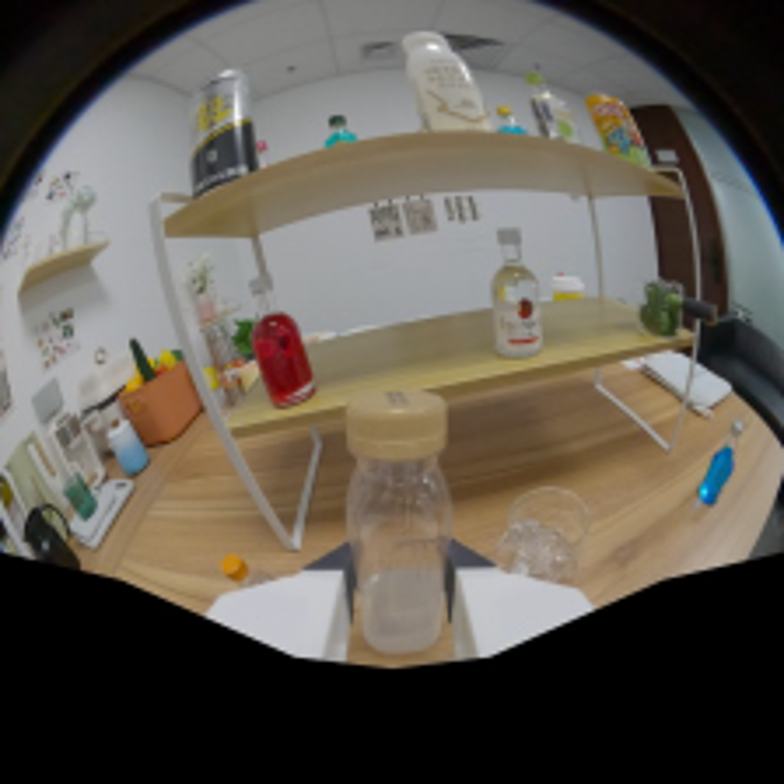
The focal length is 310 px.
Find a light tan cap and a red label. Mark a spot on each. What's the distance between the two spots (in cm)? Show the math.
Light tan cap: pixel (397, 421), depth ≈ 8.7 cm
Red label: pixel (516, 302), depth ≈ 19.9 cm
Difference across the image ≈ 11.4 cm
Depth difference = 19.9 - 8.7 = 11.2 cm
Distance = sqrt(difference across the image^2 + depth difference^2) = sqrt(11.4^2 + 11.2^2) = 16.0 cm
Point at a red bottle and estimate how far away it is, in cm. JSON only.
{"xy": [281, 358], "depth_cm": 20.9}
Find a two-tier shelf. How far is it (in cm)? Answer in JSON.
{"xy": [439, 351], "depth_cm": 26.7}
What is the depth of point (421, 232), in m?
1.77
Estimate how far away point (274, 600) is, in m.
0.07
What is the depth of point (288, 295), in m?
1.90
